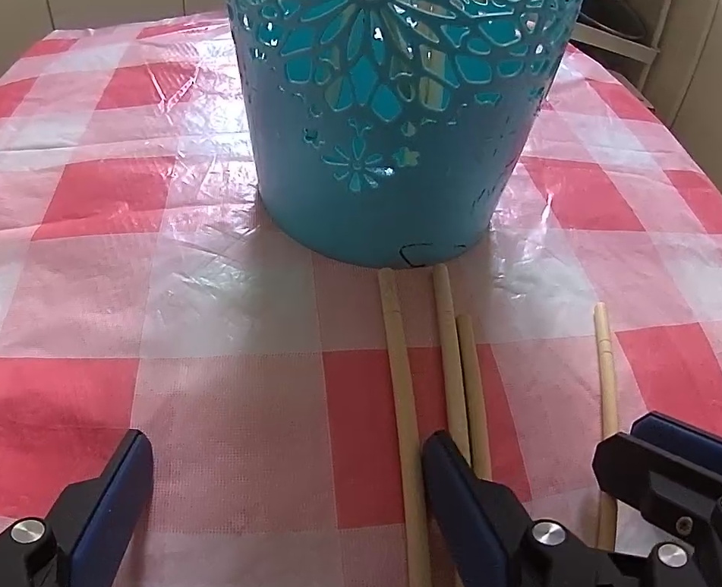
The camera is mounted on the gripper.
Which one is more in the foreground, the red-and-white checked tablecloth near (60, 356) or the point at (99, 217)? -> the red-and-white checked tablecloth near (60, 356)
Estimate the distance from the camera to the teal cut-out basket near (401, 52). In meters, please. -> 0.101 metres
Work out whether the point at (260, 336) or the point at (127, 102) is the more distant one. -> the point at (127, 102)
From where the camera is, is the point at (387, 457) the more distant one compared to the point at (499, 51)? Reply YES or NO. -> YES
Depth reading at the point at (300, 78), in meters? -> 0.116 metres
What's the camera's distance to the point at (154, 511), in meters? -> 0.103 metres
